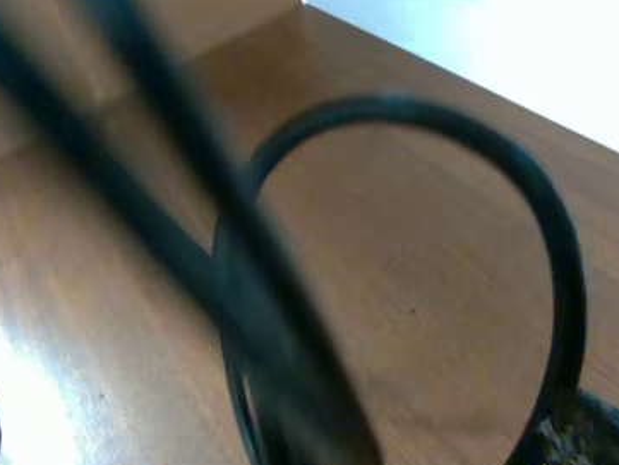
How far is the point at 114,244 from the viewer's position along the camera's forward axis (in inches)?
26.66

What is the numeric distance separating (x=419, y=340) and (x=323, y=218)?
19.0 cm

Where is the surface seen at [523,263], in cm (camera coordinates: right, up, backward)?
(20.9, -3.0, -56.0)

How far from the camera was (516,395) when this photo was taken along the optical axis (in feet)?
1.55

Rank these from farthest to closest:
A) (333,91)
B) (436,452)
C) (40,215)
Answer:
(333,91)
(40,215)
(436,452)

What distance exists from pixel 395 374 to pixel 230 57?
64.5 cm

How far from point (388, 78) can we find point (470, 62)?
0.386ft

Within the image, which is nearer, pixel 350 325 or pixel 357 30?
pixel 350 325

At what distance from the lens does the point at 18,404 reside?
54.3cm

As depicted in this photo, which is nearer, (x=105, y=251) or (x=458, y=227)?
(x=458, y=227)

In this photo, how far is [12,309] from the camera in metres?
0.63

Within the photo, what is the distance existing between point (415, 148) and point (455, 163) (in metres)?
0.06

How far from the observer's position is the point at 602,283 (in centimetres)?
53.0

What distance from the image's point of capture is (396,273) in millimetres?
576

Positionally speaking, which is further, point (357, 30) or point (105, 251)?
point (357, 30)

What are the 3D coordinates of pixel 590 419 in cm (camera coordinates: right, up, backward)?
(4.2, -2.8, -8.6)

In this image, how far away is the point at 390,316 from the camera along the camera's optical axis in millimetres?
542

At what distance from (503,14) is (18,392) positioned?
2.250 feet

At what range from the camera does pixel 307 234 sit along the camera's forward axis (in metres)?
0.63

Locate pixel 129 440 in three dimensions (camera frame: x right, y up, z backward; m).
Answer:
(-0.164, -0.188, -0.498)

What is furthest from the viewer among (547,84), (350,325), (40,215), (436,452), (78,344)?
(40,215)

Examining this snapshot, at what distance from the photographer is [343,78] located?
83.5cm

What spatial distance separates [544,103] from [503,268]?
9.89 inches
